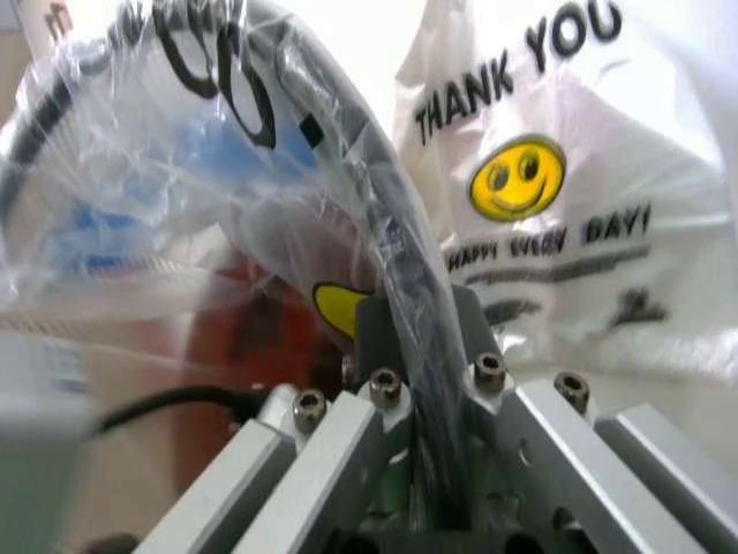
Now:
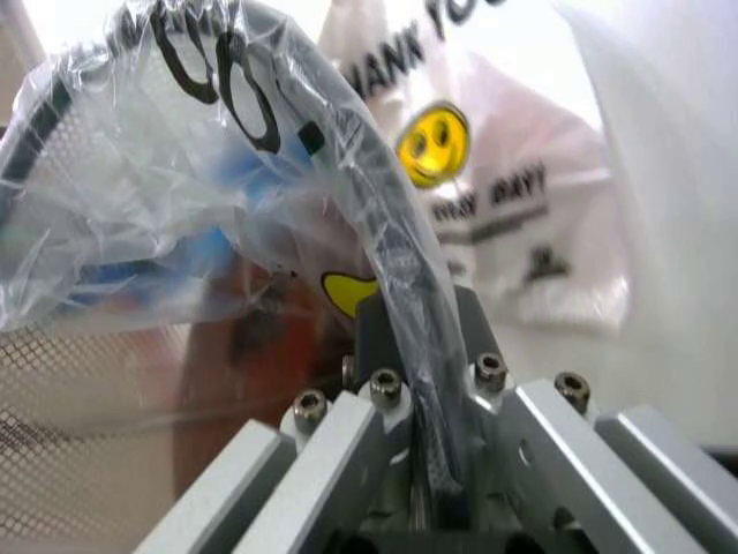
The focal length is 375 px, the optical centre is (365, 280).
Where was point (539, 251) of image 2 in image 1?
[632, 294]
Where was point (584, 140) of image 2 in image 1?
[702, 182]
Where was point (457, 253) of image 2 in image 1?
[533, 291]
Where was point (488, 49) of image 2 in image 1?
[597, 84]
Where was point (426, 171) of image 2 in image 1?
[505, 204]
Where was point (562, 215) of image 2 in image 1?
[665, 258]
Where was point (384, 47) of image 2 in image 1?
[467, 77]
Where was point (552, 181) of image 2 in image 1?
[658, 223]
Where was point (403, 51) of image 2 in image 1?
[488, 81]
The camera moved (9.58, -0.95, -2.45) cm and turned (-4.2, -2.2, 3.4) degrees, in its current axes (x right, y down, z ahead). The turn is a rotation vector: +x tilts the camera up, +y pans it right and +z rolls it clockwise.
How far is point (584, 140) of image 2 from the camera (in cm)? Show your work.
Same point in image 1: (702, 182)
Lens distortion: small, but non-square pixels can throw off triangulation
Estimated depth ≈ 30.3 cm
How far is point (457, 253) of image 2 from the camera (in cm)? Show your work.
Same point in image 1: (533, 291)
Lens distortion: small
With the camera's turn undone = (533, 291) rotated by (4.2, 2.2, -3.4) degrees = (550, 253)
Parallax in x = 550 − 457 = 93 px
Pixels from centre = 550 − 365 = 185 px
Depth = (focal length × move right − pixels from centre × move ahead) ÷ parallax = (375 × 9.58 − 185 × (-2.45)) ÷ 93 = (3592.5 − (-453.25)) ÷ 93 = 4045.75 ÷ 93 = 43.5 cm
